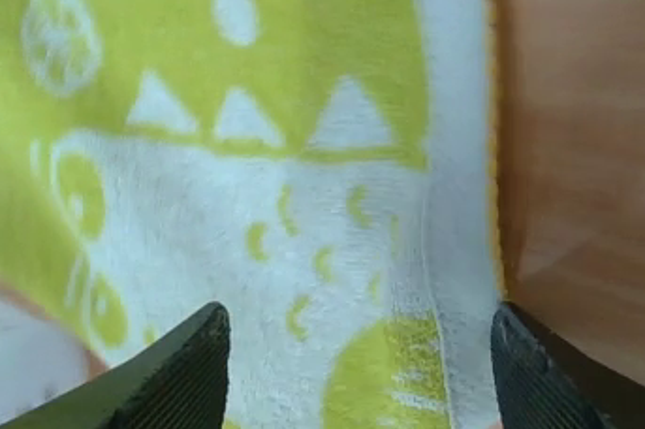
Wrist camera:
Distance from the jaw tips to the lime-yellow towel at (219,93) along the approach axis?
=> Roughly 5.0 cm ahead of the tips.
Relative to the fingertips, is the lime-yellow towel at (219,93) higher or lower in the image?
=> The lime-yellow towel at (219,93) is higher in the image.
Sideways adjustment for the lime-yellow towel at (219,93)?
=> About 3.3 cm to the left, I think.
